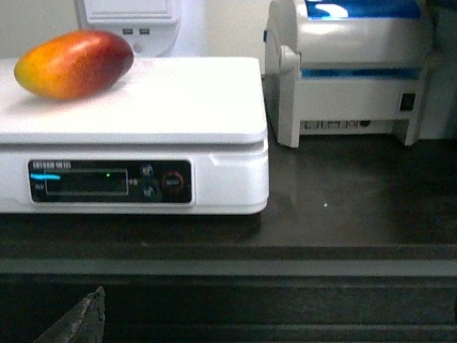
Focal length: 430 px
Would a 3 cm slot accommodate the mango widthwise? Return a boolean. false
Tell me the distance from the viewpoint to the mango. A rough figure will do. The image puts the mango at a depth of 38 cm.
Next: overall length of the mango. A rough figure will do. Based on the photo, the length of the mango is estimated at 11 cm.
